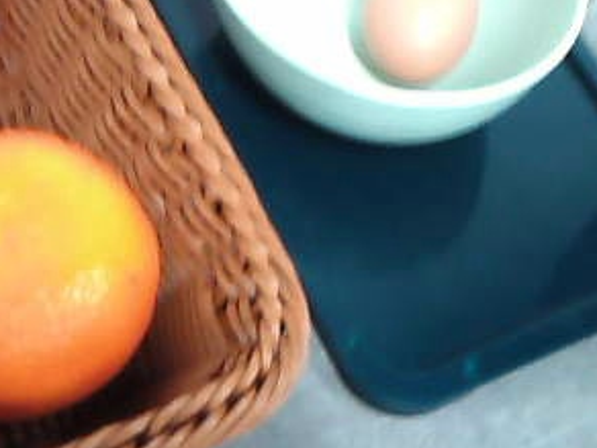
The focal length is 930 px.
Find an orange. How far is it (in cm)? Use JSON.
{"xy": [5, 260], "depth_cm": 22.5}
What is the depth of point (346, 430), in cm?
30.3
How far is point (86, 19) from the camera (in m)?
0.291
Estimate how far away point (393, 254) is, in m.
0.335
